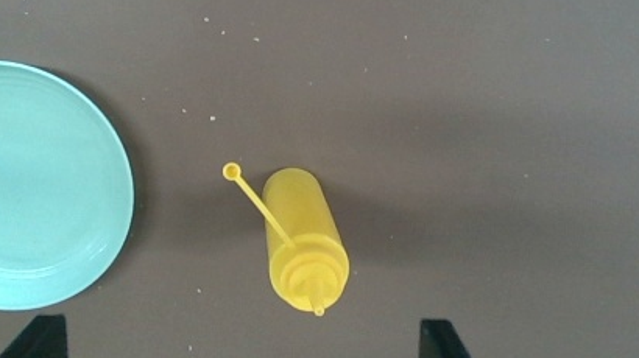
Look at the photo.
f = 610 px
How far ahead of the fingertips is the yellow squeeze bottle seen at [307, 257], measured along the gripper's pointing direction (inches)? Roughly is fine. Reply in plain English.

In the pointing direction, the distance still to close between the jaws and the yellow squeeze bottle seen at [307, 257] is 7 in.

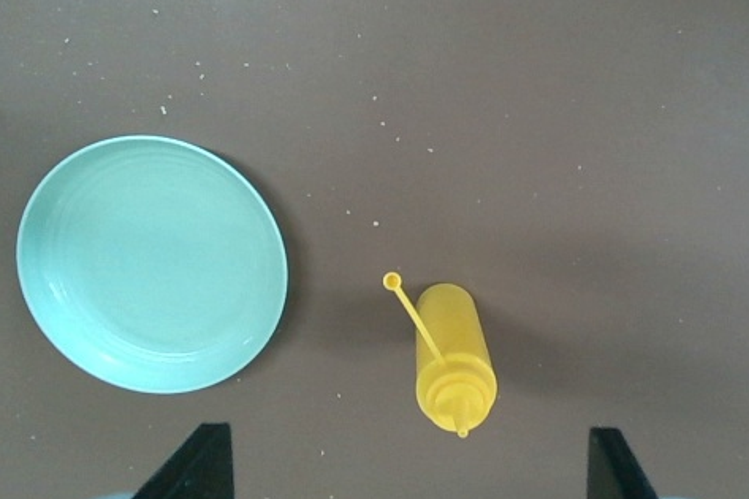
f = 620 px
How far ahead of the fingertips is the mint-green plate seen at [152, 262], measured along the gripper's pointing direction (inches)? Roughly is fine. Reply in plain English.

In the pointing direction, the distance still to close between the jaws and the mint-green plate seen at [152, 262] is 12 in.

